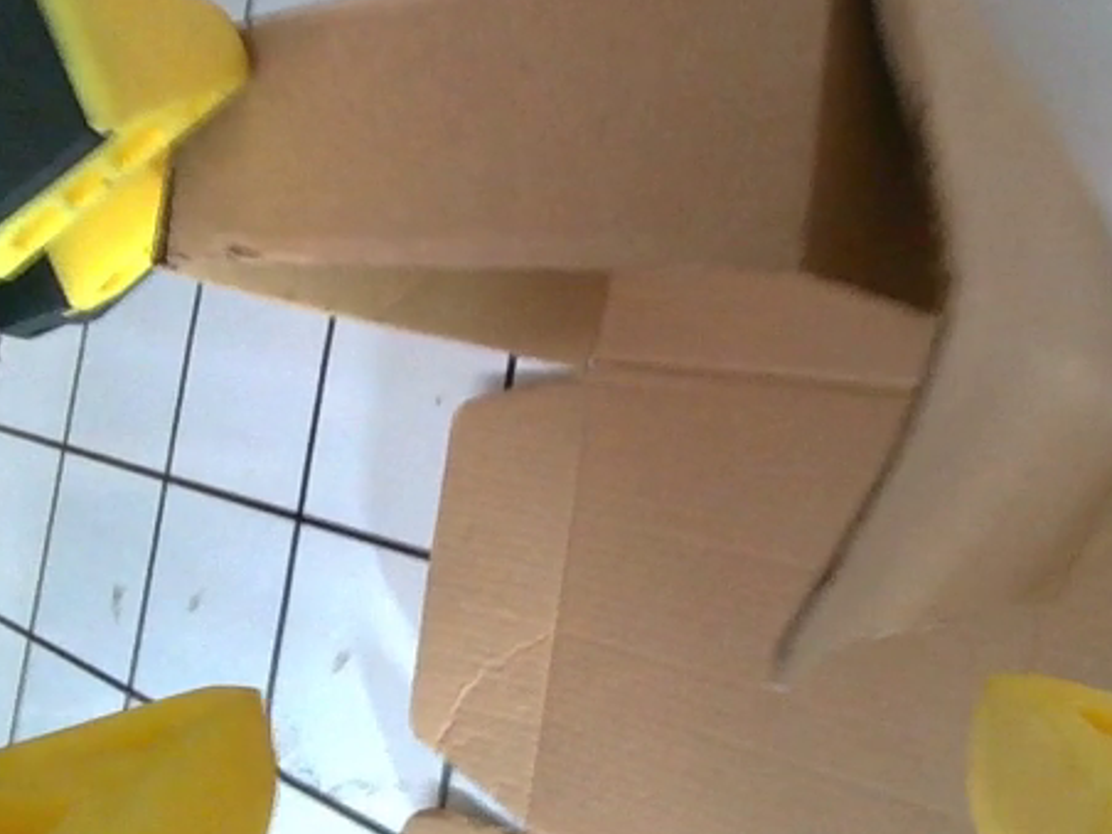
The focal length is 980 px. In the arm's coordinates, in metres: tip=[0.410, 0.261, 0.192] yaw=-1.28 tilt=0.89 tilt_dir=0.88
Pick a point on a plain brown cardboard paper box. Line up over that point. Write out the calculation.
Plain brown cardboard paper box: pixel (719, 161)
Going straight down, the gripper lands at: (1028, 649)
Gap right in the picture: about 0.003 m
Gap up in the picture: about 0.067 m
Picture right, in the arm's axes = (cos(yaw), sin(yaw)) = (cos(-1.28), sin(-1.28)) = (0.287, -0.958)
Picture up, in the arm's axes = (-sin(yaw), cos(yaw)) = (0.958, 0.287)
Move = gap right * picture right + gap up * picture up = 0.003 * (0.287, -0.958) + 0.067 * (0.958, 0.287) = (0.065, 0.016) m
Goal = tip + move = (0.410, 0.261) + (0.065, 0.016) = (0.475, 0.277) m
Length of the move = sqrt(0.065^2 + 0.016^2) = 0.067 m
Lined up before the move (within 0.02 m)? 0.067 >= 0.02, so no
